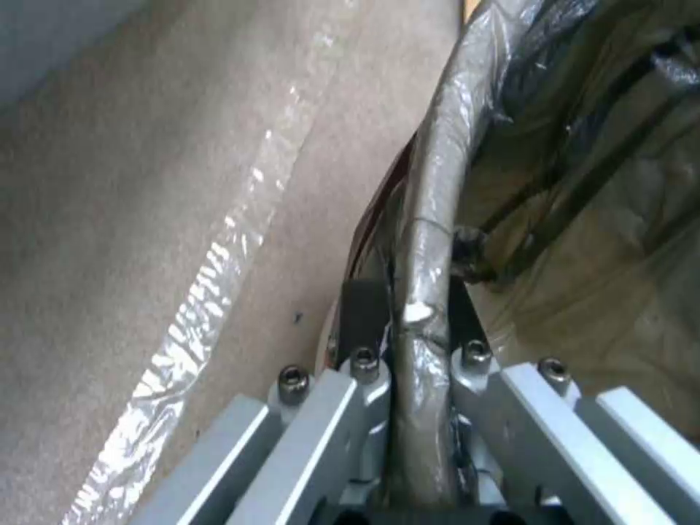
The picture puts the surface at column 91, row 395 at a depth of 26.2 centimetres.
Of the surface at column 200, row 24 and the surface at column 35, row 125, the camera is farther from the surface at column 200, row 24.
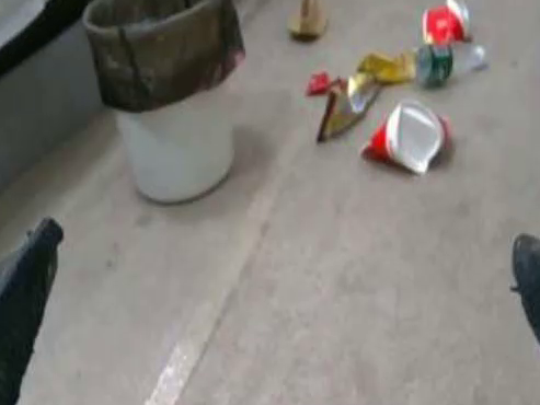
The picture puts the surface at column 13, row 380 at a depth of 9.6 centimetres.
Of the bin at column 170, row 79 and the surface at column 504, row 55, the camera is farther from the surface at column 504, row 55.
